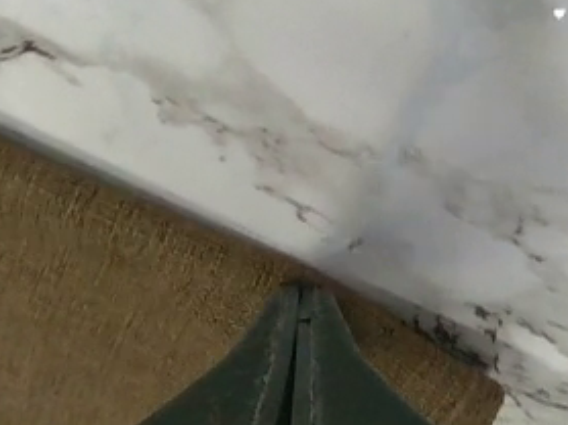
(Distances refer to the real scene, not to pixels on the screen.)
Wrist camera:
As the crow flies, the spot at (x=127, y=352) to the spot at (x=423, y=223) is 3.0 in.
The spot at (x=127, y=352) appears at a camera distance of 7.0 in.
From the camera's viewpoint, the closer of the spot at (x=180, y=178) and the spot at (x=3, y=350) is the spot at (x=180, y=178).
From the look of it, the spot at (x=3, y=35) is 5.2 in from the camera.
From the look of it, the spot at (x=317, y=172) is 5.4 in from the camera.
In this image, the depth of the spot at (x=423, y=223) is roughly 5.4 in.
The distance between the camera and the spot at (x=131, y=160) comes out to 5.7 in.
The spot at (x=180, y=178) and the spot at (x=3, y=350) are 2.9 in apart.
